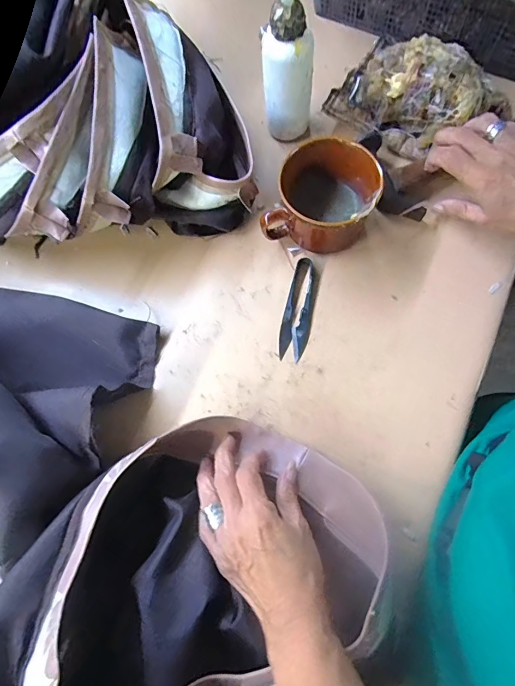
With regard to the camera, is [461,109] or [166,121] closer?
[166,121]

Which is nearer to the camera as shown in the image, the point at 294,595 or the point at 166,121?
the point at 294,595

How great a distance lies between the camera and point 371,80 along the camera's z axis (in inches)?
15.19

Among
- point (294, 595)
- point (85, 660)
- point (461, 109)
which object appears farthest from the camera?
point (461, 109)

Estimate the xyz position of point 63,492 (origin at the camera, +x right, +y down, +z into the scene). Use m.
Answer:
(-0.145, 0.112, 0.293)

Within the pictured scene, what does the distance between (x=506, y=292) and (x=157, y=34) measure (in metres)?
0.385

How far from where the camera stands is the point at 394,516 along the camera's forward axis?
32.0 centimetres

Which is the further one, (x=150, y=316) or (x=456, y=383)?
(x=150, y=316)

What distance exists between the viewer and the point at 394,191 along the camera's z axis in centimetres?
38.1

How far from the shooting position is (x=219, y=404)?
35.5 cm

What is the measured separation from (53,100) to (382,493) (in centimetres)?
40.8

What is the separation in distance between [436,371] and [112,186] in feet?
1.051

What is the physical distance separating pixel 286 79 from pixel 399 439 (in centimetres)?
33.6

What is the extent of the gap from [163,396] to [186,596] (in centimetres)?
16.0

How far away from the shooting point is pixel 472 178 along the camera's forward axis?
0.332 m

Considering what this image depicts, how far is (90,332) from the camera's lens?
1.199 feet

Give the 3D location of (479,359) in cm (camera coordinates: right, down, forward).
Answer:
(20.1, 1.5, 35.0)

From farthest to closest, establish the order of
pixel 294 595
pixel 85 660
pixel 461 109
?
pixel 461 109
pixel 85 660
pixel 294 595

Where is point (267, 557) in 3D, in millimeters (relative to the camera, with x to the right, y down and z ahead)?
(7, 147, 264)

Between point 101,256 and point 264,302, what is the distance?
7.01 inches

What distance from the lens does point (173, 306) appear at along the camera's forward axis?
15.17 inches

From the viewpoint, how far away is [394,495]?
1.066ft

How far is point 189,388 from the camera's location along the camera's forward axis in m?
0.362
